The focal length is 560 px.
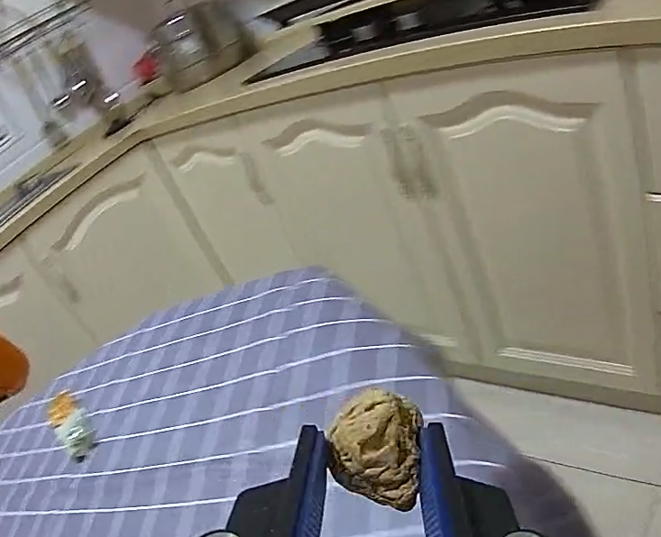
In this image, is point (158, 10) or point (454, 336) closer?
point (454, 336)

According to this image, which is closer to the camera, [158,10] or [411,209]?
[411,209]

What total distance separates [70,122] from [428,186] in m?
1.445

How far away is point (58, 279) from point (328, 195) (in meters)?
0.717

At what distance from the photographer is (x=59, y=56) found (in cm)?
173.3

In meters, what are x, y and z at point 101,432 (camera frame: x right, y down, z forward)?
(-0.206, 0.142, 0.451)

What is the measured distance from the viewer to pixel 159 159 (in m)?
1.455

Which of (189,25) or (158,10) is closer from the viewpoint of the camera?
(189,25)

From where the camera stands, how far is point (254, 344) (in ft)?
1.502

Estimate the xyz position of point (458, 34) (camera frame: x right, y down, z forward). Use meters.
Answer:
(0.188, -0.358, 0.778)

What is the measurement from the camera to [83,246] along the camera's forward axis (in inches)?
52.32

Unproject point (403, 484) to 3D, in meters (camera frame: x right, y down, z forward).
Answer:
(0.016, 0.047, 0.115)

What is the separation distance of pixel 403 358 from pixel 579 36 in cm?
51.0

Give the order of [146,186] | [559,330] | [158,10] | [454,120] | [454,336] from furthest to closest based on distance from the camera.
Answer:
[158,10], [146,186], [454,336], [559,330], [454,120]

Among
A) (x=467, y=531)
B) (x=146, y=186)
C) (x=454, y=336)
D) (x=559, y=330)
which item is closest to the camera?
(x=467, y=531)

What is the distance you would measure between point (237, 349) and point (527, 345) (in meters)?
0.772

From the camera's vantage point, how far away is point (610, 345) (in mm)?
918

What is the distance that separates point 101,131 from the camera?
73.19 inches

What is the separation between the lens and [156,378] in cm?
48.3

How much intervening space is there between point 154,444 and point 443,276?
30.75 inches

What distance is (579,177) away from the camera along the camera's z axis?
2.476ft

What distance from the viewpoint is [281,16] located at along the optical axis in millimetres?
1090

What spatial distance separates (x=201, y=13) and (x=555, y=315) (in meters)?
1.334
